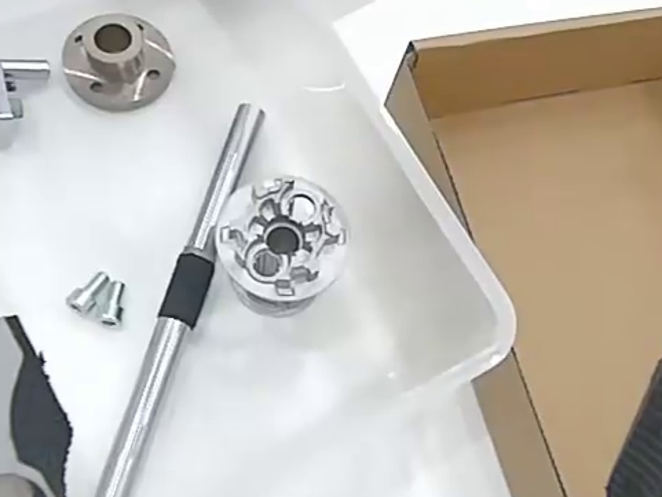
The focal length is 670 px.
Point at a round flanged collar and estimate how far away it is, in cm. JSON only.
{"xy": [116, 62], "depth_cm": 33.4}
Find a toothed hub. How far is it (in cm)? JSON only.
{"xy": [280, 238], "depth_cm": 29.4}
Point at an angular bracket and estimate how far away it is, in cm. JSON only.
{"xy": [0, 86], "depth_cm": 32.3}
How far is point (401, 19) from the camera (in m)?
0.404
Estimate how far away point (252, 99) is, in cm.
36.3
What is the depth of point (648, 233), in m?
0.393
